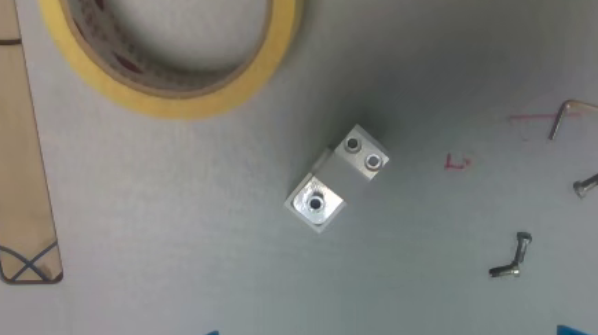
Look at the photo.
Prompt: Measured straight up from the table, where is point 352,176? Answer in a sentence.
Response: It's 2.7 cm up.

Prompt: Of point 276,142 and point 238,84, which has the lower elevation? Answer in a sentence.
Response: Point 276,142 is lower.

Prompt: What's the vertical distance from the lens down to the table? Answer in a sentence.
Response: It's 38.6 cm up.

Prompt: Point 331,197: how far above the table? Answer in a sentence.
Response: It's 2.2 cm up.

